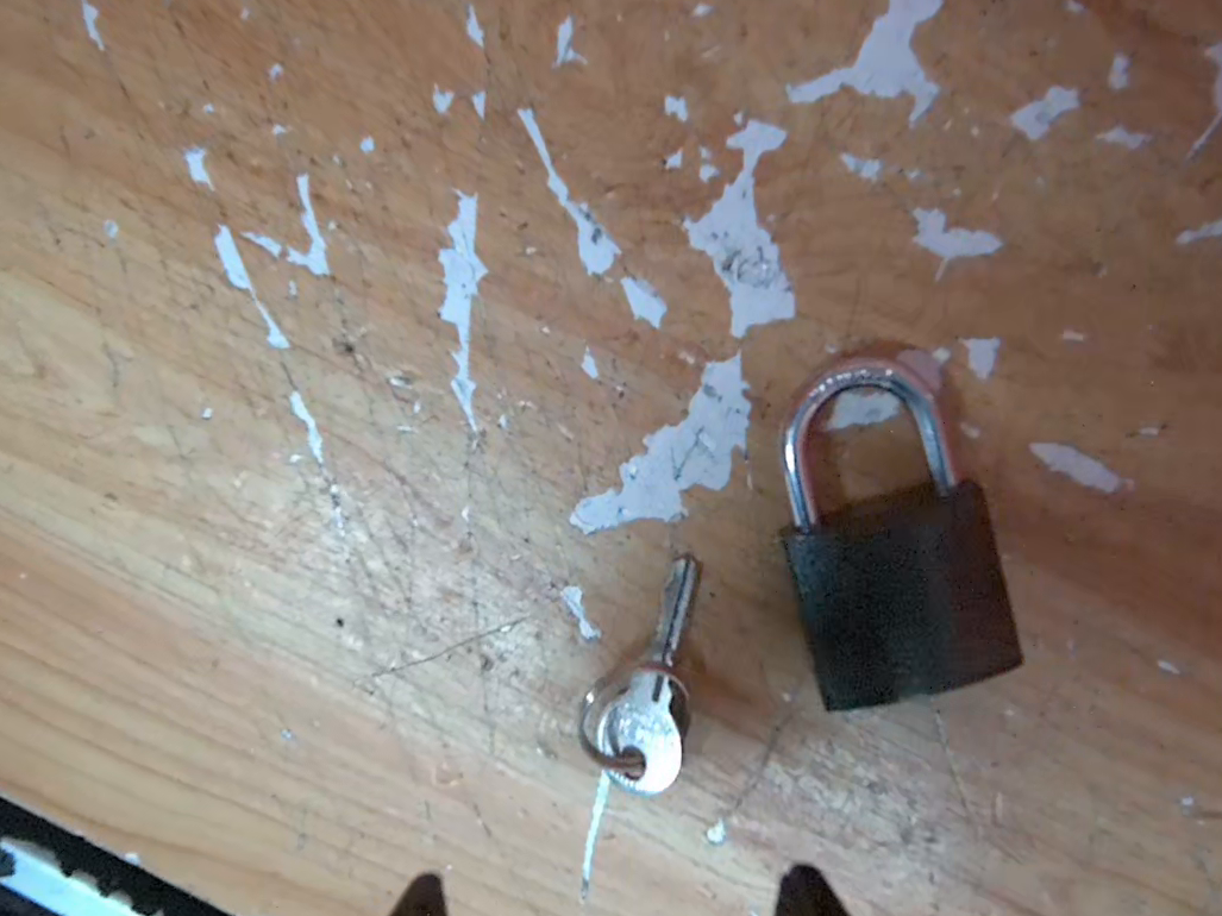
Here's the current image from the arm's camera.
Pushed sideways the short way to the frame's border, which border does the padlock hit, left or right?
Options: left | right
right
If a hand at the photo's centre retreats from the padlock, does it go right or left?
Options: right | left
left
